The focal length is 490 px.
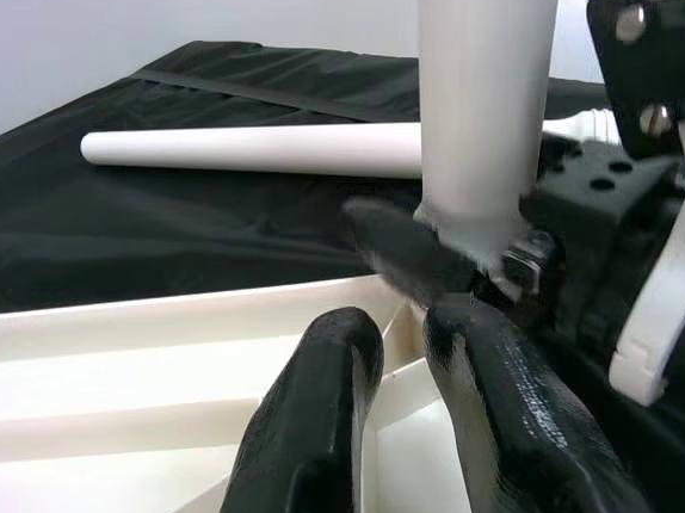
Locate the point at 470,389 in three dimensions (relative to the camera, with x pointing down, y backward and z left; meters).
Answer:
(0.020, -0.072, -0.019)

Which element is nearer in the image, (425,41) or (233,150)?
(425,41)

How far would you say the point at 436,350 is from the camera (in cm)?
9.3

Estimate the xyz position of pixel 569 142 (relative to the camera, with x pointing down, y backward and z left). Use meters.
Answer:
(-0.033, -0.138, -0.067)

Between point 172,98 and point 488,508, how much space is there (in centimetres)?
41.7

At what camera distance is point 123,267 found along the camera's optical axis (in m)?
0.241

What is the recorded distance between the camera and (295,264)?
22.3 cm

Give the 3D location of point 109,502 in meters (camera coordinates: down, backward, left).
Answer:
(0.082, -0.162, 0.077)

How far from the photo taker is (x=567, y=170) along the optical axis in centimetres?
12.2

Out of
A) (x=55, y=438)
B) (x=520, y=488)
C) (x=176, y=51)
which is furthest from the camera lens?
(x=176, y=51)

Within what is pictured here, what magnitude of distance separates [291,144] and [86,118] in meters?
0.237

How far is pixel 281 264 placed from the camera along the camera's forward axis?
22.5 centimetres

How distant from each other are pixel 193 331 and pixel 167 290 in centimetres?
3.2

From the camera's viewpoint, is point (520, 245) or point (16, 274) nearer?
point (520, 245)

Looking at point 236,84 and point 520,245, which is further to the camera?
point 236,84

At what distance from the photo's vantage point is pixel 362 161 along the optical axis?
0.840 ft

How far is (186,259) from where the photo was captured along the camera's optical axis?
9.36 inches

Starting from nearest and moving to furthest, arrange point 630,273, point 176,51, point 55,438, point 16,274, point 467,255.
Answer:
1. point 630,273
2. point 467,255
3. point 55,438
4. point 16,274
5. point 176,51

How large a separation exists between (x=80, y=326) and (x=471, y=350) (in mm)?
184

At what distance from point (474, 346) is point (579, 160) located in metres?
0.076

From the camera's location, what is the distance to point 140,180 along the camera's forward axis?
1.006 ft

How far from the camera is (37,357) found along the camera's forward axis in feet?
0.683

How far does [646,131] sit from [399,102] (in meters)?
0.261
